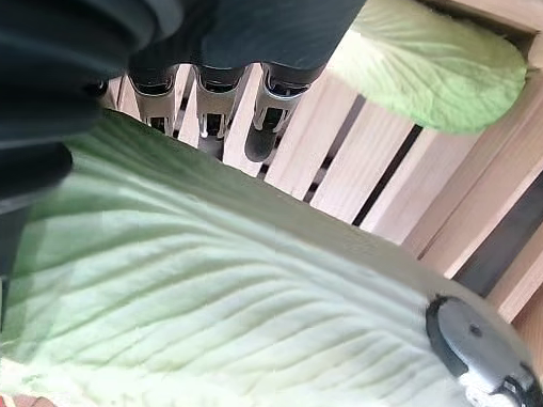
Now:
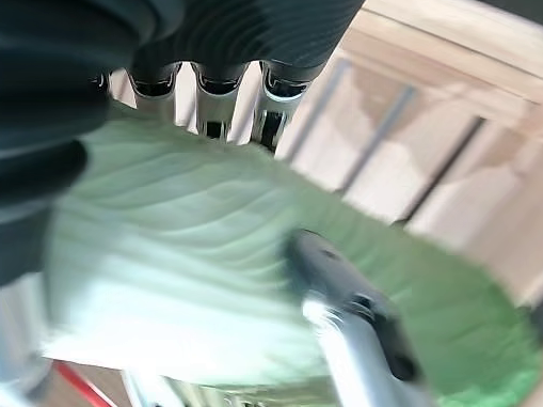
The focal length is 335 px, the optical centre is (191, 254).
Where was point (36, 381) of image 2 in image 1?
on the gripper
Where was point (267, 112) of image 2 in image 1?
on the gripper
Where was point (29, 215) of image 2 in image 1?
on the gripper
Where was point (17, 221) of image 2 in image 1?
on the gripper
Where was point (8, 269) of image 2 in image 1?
on the gripper
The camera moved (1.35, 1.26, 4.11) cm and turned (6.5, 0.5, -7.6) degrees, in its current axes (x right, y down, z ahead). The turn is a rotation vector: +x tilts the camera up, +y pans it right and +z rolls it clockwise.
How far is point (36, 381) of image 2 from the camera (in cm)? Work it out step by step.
In image 1: it moves with the camera, so can't triangulate
Depth ≈ 8.5 cm
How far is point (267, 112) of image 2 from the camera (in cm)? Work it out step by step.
In image 1: it moves with the camera, so can't triangulate
Depth ≈ 12.5 cm
